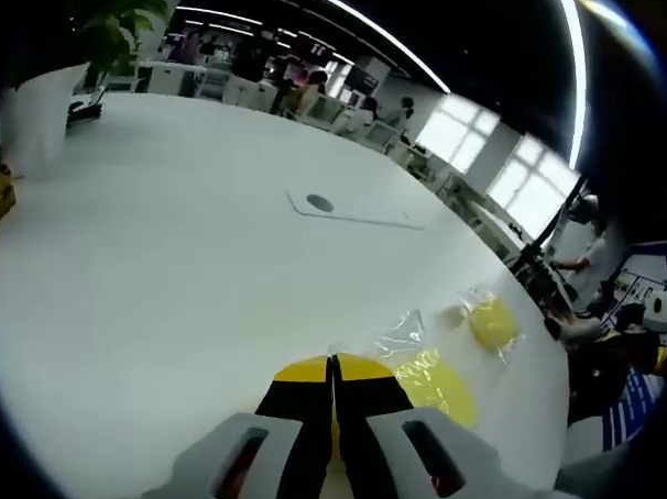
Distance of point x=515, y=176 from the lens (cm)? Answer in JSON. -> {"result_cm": 345.9}
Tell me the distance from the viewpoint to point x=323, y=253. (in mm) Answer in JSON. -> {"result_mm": 238}
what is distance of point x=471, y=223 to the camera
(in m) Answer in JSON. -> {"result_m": 4.124}
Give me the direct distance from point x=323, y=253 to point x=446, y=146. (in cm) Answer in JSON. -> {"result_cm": 547.5}
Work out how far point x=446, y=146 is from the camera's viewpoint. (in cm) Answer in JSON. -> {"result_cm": 447.4}
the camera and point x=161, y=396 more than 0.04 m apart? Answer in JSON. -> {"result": true}
